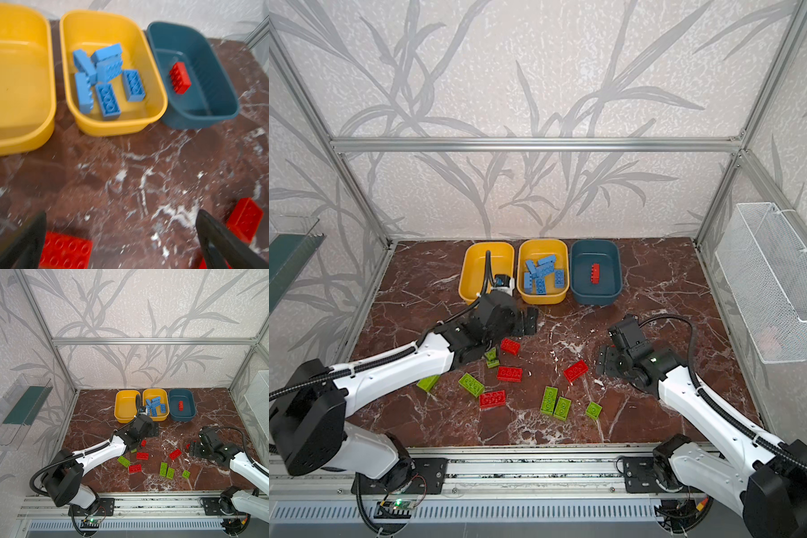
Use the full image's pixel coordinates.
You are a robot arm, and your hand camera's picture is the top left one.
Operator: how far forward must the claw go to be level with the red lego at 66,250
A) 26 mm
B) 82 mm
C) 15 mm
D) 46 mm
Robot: D
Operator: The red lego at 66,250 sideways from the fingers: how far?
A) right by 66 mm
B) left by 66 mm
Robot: B
